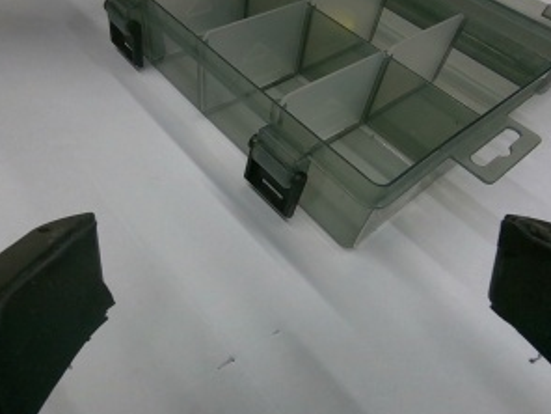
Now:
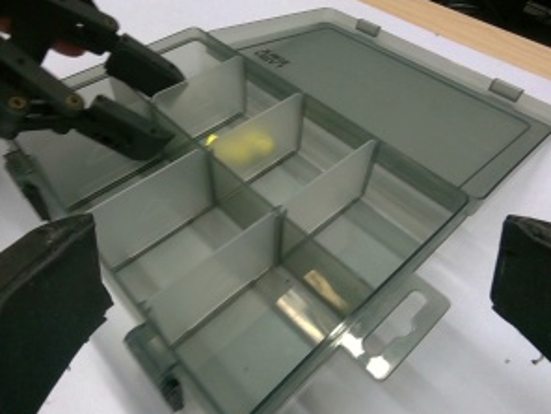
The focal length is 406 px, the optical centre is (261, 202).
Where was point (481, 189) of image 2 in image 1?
[539, 88]
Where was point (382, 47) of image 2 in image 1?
out of view
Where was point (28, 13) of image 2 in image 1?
moved
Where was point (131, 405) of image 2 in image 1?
[240, 214]
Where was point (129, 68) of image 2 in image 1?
moved
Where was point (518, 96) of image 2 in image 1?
out of view
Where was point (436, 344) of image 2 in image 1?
[507, 196]
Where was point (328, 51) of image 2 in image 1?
out of view
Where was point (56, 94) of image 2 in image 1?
out of view
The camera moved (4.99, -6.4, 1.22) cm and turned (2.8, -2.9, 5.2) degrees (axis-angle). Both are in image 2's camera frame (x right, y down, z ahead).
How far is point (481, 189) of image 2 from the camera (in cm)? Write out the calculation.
Same point in image 1: (539, 88)
Lens distortion: small
Corrected for the turn = (539, 88) rotated by (-2.8, 2.9, -5.2) degrees = (555, 79)
Disparity in y = 79 − 189 = -110 px
Pixels from centre = 79 − 202 = -123 px
Depth = (focal length × move down − pixels from centre × move ahead) ÷ disparity = (406 × (-6.4) − (-123) × 1.22) ÷ (-110) = (-2598.4 − (-150.06)) ÷ (-110) = -2448.34 ÷ (-110) = 22.3 cm
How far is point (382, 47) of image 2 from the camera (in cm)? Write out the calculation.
Same point in image 1: out of view, so can't triangulate
Depth ≈ 31.8 cm
